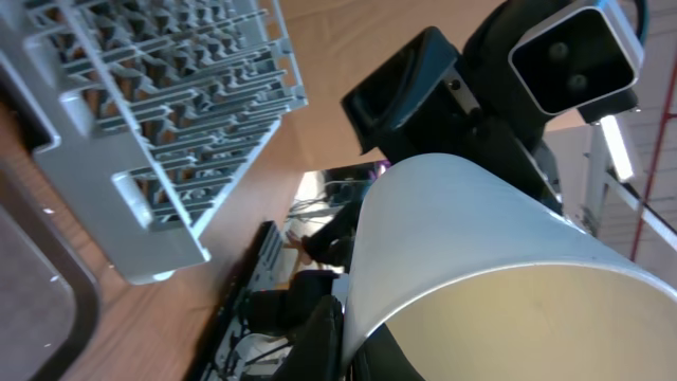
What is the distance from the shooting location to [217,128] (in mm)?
433

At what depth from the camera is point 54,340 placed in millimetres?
279

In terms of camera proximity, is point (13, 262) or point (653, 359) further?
point (13, 262)

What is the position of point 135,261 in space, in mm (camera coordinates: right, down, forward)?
(-203, 70, 337)

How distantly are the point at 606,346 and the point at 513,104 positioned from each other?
0.13 meters

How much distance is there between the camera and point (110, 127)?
0.27 metres

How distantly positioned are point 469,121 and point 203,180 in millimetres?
343

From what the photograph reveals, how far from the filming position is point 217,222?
1.723 feet

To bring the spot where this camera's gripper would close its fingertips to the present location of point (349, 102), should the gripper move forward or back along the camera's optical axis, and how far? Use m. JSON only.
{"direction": "forward", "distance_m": 0.081}

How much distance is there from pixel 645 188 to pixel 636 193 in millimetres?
83

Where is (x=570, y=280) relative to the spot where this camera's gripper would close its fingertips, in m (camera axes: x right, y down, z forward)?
(0.071, -0.006, 0.009)

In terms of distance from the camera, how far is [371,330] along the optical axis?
0.209 feet

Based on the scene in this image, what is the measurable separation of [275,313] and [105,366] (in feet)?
0.70

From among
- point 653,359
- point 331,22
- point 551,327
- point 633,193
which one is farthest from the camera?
point 633,193

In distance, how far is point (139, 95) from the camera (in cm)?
39.3

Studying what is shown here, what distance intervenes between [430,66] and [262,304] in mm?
442

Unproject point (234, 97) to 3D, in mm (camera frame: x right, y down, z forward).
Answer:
(-174, -151, 556)

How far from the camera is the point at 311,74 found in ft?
3.02

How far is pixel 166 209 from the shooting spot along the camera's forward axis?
1.043ft

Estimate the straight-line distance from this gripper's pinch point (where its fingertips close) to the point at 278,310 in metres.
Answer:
0.43

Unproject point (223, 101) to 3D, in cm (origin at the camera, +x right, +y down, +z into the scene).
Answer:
(-18.5, -14.1, 53.8)

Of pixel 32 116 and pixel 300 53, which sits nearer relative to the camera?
pixel 32 116

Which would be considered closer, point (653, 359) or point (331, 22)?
point (653, 359)

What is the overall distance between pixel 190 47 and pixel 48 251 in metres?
0.34

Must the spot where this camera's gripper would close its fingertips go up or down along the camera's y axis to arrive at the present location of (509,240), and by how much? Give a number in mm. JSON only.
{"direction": "up", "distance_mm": 24}

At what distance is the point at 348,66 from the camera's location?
0.90 m

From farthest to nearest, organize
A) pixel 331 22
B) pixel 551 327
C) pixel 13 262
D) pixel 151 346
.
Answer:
pixel 331 22 → pixel 151 346 → pixel 13 262 → pixel 551 327
